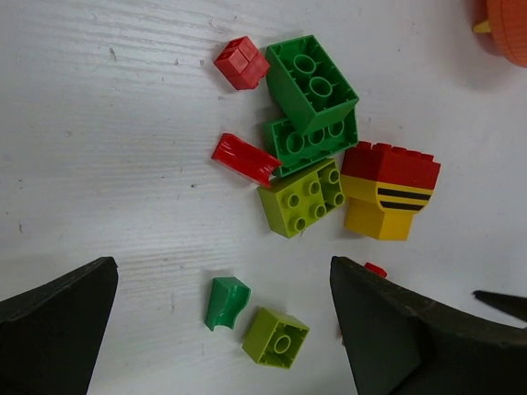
A horizontal line sweeps up the photo from the bottom edge. Which of the lime brick seen at column 275, row 336 or the small red cube seen at column 243, row 64 does it touch first?
Answer:
The lime brick
Scanning this photo from bottom to top, which of the lime brick seen at column 275, row 336 or the small red cube seen at column 243, row 64 do you reach last?
Answer:
The small red cube
